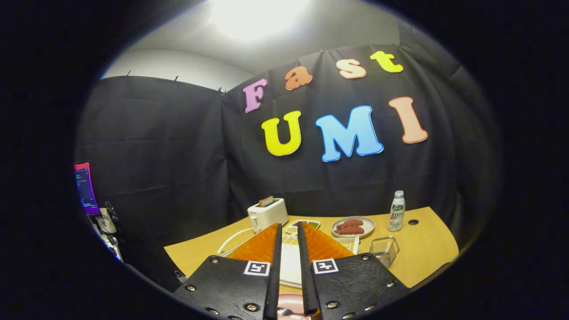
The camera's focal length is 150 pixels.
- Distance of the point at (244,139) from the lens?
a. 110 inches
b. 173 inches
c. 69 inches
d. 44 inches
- d
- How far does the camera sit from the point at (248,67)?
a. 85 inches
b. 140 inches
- a
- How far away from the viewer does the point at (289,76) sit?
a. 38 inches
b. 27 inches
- a
